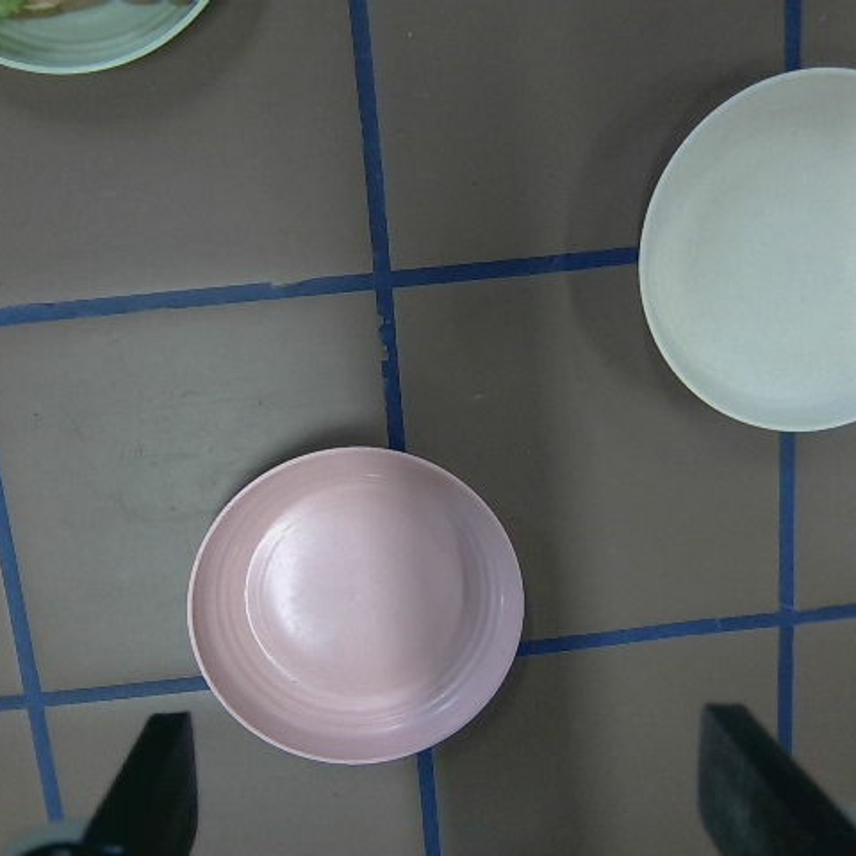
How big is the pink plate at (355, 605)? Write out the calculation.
True span ≈ 20.5 cm
Edge pixels: (188, 605), (521, 605)
Span in the image = 521 - 188 = 333 px
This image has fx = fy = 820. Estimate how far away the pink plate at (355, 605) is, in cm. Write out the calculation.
Distance from the camera = focal length · true span / span in the image = 820 · 20.5 / 333 = 50.5 cm
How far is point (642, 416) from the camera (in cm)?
50.6
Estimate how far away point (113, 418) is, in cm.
49.2
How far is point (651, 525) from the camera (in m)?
0.521
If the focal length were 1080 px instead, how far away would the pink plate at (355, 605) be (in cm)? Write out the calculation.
Distance from the camera = focal length · true span / span in the image = 1080 · 20.5 / 333 = 66.5 cm
